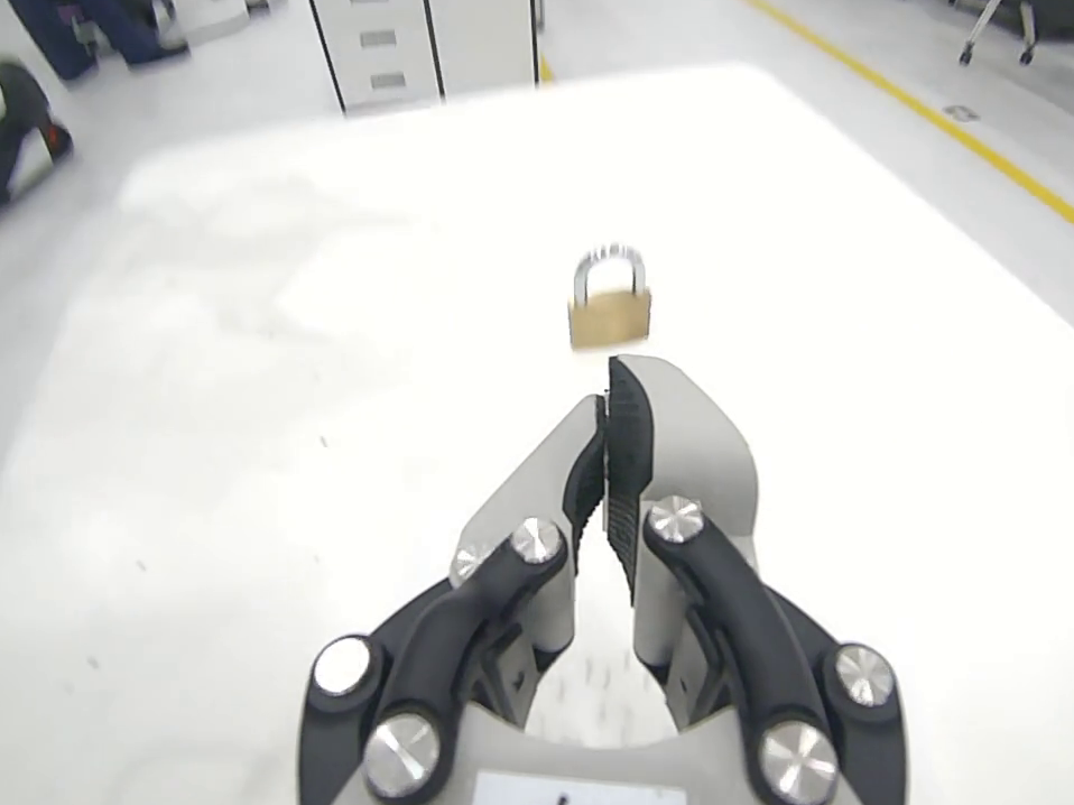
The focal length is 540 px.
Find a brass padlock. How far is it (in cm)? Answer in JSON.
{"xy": [605, 320], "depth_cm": 28.6}
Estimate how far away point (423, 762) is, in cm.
5.5
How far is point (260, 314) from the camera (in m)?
0.331
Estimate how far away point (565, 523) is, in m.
0.088
